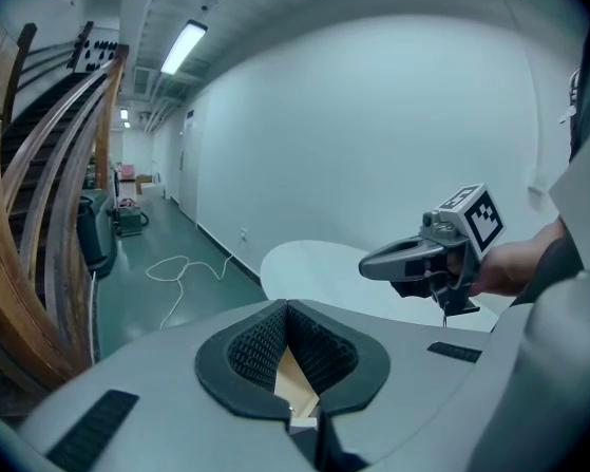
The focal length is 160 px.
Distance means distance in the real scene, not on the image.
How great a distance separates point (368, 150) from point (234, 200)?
1.235 m

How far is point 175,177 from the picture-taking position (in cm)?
272.3

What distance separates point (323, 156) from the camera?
86.9 cm

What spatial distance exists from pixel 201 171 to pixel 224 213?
0.854 meters

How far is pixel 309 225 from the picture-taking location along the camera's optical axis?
102.0 cm

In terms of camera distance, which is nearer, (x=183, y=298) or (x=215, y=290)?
(x=183, y=298)

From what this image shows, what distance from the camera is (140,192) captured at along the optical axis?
366.5 cm

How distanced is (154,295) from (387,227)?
169.2cm

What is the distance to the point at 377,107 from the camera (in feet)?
2.048

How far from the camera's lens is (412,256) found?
167 mm

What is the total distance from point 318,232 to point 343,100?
80.3 cm

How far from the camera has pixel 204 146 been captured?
5.661 ft

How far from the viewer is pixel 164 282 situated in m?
1.139

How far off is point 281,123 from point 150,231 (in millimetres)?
2251

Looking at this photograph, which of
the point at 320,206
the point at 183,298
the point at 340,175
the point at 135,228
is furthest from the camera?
the point at 135,228

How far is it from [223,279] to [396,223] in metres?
1.440

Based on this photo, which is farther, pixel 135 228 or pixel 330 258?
pixel 135 228

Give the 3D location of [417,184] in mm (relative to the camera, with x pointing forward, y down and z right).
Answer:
(624, -227, 571)

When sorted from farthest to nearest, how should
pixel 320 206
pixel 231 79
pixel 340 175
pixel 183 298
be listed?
pixel 231 79
pixel 183 298
pixel 320 206
pixel 340 175

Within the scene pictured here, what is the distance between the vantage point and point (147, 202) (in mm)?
2785

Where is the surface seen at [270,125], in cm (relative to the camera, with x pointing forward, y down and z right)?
(104.3, -84.7, -17.6)

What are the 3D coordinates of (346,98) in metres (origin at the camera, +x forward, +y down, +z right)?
(0.697, -0.761, 0.307)

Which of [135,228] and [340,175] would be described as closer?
[340,175]
